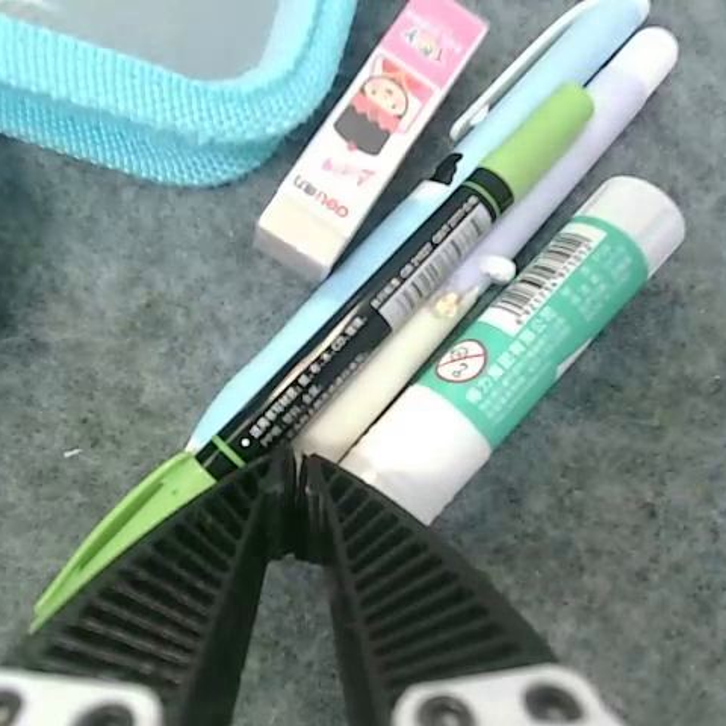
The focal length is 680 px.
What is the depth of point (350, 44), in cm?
14.2
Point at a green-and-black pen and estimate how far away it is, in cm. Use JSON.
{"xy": [409, 274], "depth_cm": 12.3}
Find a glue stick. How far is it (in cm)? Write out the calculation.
Pixel: (515, 348)
Edge pixels: (482, 311), (558, 379)
Size in pixels = √((558 − 482)² + (379 − 311)²) = 102 px
True size ≈ 1.9 cm
Distance from the camera = focal length × true size ÷ size in pixels = 680 × 1.9 ÷ 102 = 12.7 cm
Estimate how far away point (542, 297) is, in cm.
12.9
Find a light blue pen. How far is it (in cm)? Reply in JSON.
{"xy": [350, 286], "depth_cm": 12.7}
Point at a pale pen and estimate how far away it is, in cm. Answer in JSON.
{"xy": [622, 76], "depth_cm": 14.1}
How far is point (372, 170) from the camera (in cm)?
12.4
